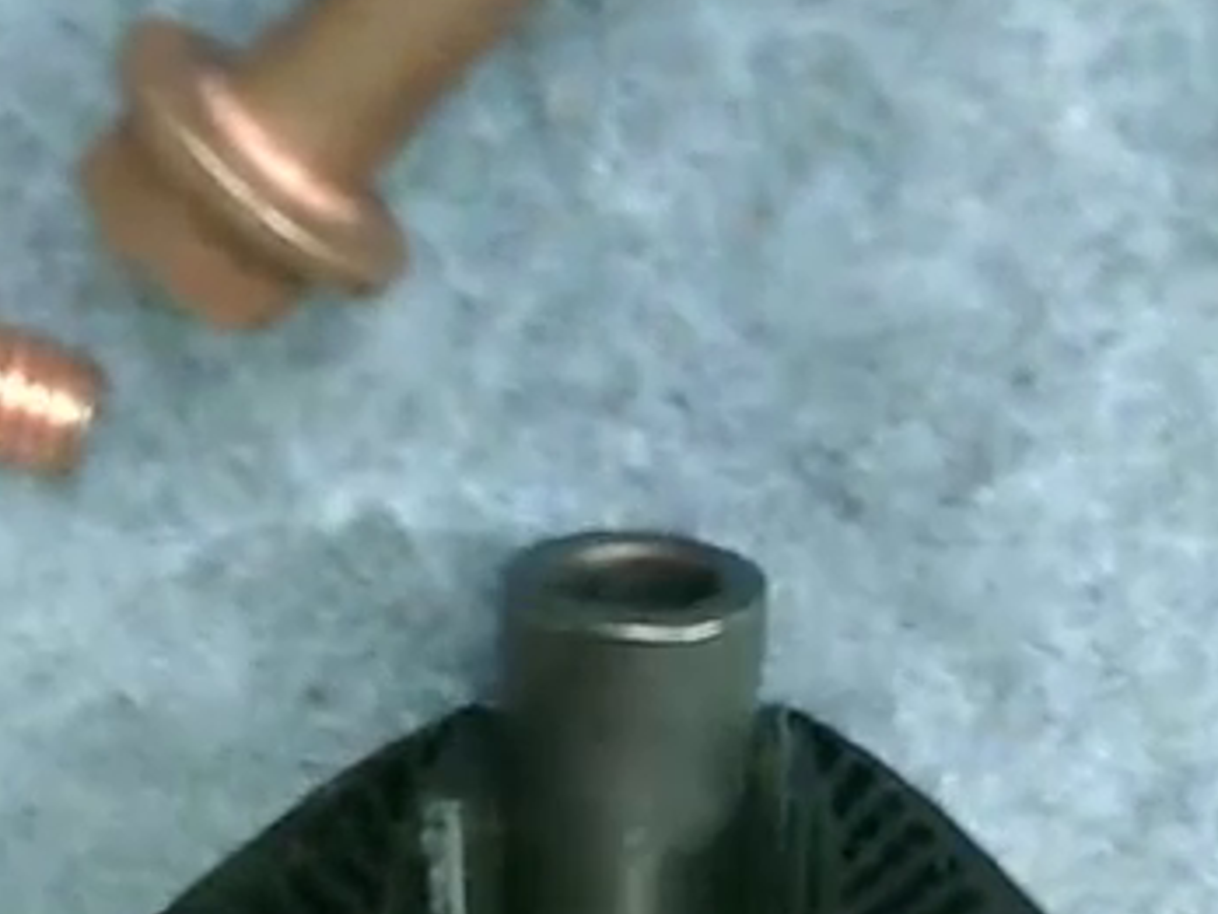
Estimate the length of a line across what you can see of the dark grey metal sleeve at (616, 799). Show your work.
True size ≈ 1.7 cm
Opposite edges: (503, 795), (741, 805)
Size in the image = √((741 − 503)² + (805 − 795)²) = 238 px
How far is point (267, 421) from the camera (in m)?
0.11
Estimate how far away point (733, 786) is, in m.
0.11
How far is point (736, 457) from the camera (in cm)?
11.0
